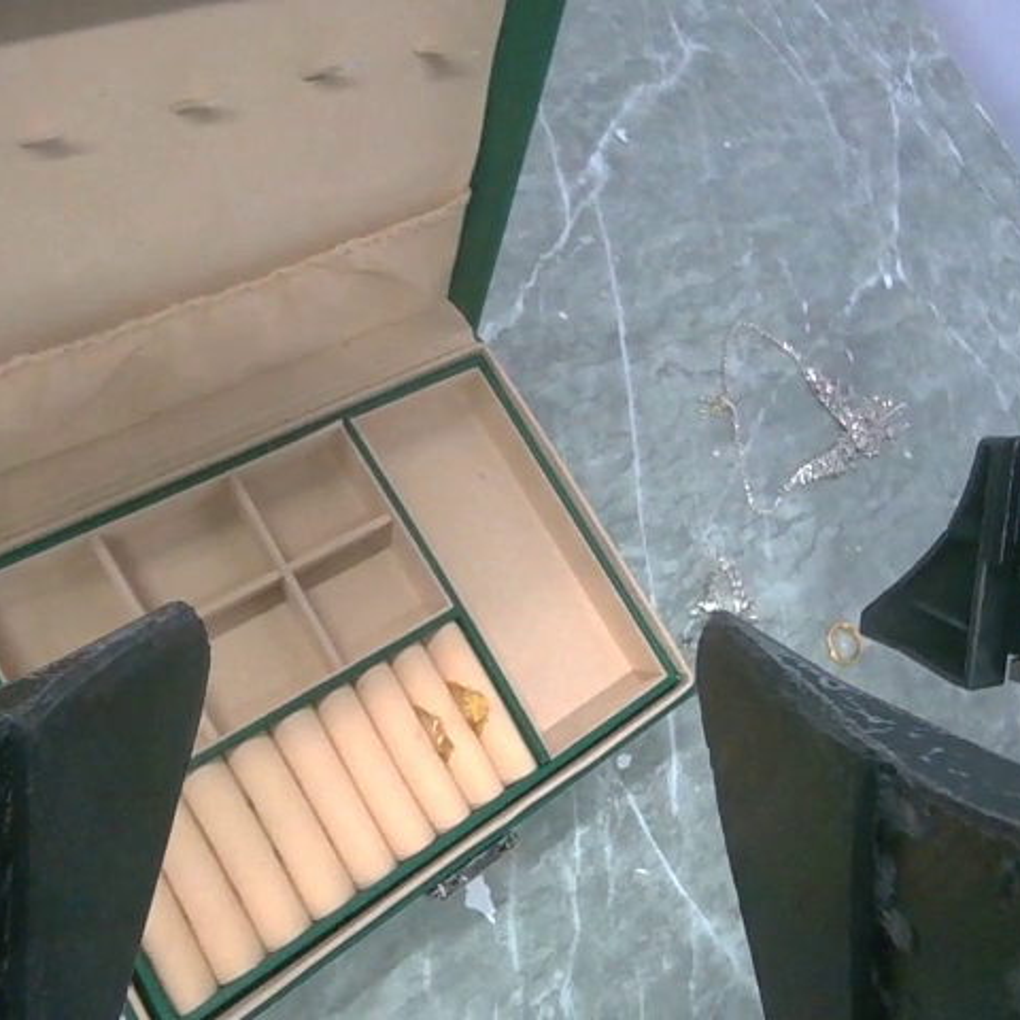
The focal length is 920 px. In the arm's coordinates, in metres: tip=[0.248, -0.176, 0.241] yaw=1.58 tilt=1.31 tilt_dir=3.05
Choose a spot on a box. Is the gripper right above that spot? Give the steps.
Box: at (86, 234)
Going straight down, the gripper lands at: (277, 764)
Gap right in the image ≈ -0.080 m
Gap up in the image ≈ 0.126 m
Image right, in the arm's axes = (cos(yaw), sin(yaw)) = (cos(1.58), sin(1.58)) = (-0.009, 1.000)
Image up, in the arm's axes = (-sin(yaw), cos(yaw)) = (-1.000, -0.009)
Move = gap right * image right + gap up * image up = -0.080 * (-0.009, 1.000) + 0.126 * (-1.000, -0.009) = (-0.125, -0.081) m
Target = tip + move = (0.248, -0.176) + (-0.125, -0.081) = (0.123, -0.257) m
Length of the move = sqrt((-0.125)^2 + (-0.081)^2) = 0.149 m
Lined up (within 0.02 m)? 0.149 >= 0.02, so no
